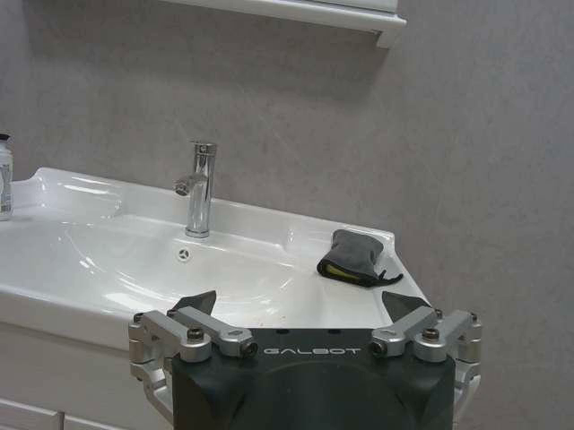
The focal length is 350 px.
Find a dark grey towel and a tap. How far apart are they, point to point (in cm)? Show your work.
Dark grey towel: at (350, 262), depth ≈ 59.7 cm
Tap: at (195, 185), depth ≈ 63.9 cm
Offset across the image ≈ 30.4 cm
Depth offset = 63.9 - 59.7 = 4.2 cm
Distance = √(offset across the image² + depth offset²) = √(30.4² + 4.2²) = 30.7 cm
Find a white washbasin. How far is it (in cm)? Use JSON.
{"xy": [92, 245], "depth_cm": 66.5}
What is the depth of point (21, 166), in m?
0.813
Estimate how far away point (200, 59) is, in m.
0.725
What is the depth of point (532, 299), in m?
0.744
